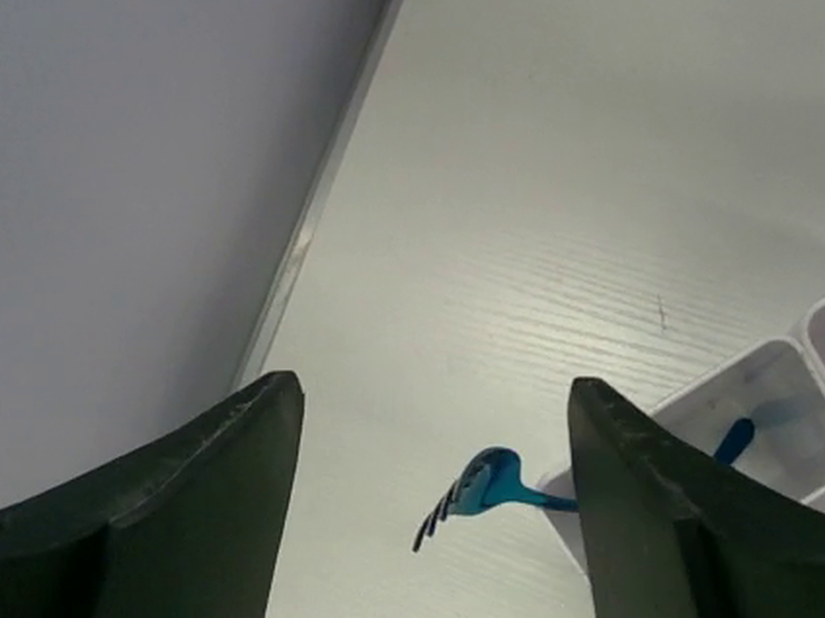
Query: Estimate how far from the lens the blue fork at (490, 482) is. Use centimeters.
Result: Roughly 22.2 centimeters from the viewpoint.
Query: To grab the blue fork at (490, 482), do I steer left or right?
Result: Right for the blue fork at (490, 482).
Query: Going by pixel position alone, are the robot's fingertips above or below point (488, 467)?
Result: The robot's fingertips appear above point (488, 467) in the picture.
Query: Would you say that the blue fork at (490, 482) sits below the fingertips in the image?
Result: Yes.
